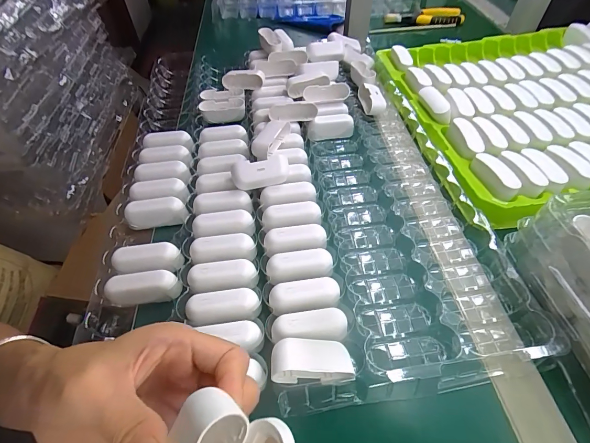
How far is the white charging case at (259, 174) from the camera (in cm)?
36.1
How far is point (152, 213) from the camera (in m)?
0.347
